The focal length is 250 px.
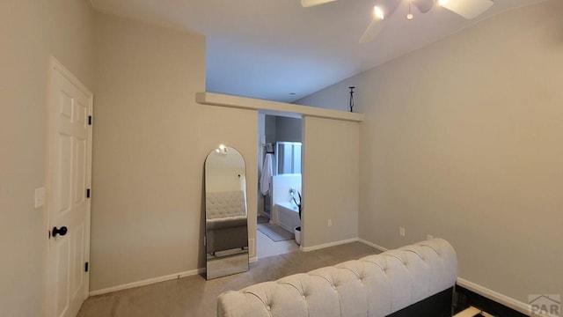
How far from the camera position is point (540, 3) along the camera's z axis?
89.1 inches

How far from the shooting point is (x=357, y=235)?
428 centimetres

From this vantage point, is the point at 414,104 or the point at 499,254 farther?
the point at 414,104

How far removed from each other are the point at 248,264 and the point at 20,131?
260cm

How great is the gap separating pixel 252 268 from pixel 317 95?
3771 mm

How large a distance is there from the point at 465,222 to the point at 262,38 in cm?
321

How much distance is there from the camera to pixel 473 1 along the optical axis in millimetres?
1583

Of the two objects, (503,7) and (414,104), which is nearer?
(503,7)

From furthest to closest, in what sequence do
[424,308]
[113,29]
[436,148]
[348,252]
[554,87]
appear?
[348,252], [436,148], [113,29], [554,87], [424,308]

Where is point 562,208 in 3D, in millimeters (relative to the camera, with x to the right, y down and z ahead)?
(2431, 430, 2143)

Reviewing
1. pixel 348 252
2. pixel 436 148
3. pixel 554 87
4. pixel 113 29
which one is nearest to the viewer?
pixel 554 87

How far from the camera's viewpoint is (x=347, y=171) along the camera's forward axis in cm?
419

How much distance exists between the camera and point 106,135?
2.60 m

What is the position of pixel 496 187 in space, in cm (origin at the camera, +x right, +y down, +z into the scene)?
(222, 29, 255)

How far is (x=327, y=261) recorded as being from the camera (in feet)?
11.4

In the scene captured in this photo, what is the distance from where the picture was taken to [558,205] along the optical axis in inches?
85.3

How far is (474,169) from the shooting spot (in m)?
2.74

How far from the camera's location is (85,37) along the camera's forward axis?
2.27 m

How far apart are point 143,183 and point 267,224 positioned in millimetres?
3205

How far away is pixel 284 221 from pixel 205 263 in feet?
7.67

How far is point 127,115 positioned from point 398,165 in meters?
3.54

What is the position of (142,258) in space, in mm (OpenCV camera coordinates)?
(-1552, 1111, 2758)
